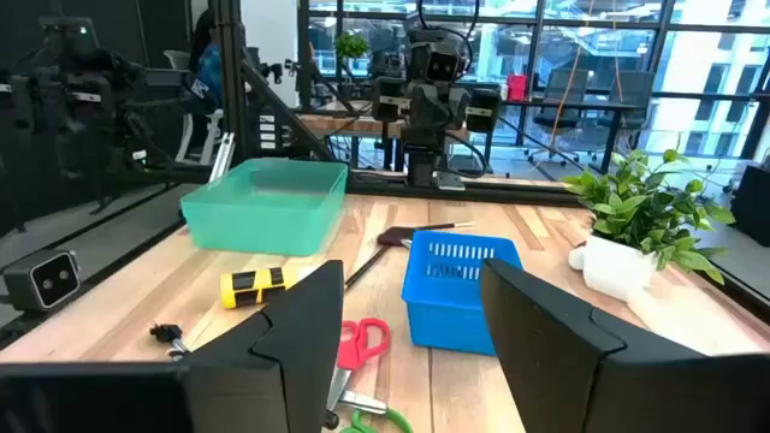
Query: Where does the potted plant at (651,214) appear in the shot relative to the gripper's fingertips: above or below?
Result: Above
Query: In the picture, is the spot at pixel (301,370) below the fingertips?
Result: Yes
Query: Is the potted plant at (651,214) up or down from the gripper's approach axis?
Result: Down
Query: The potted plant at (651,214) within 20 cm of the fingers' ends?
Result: No
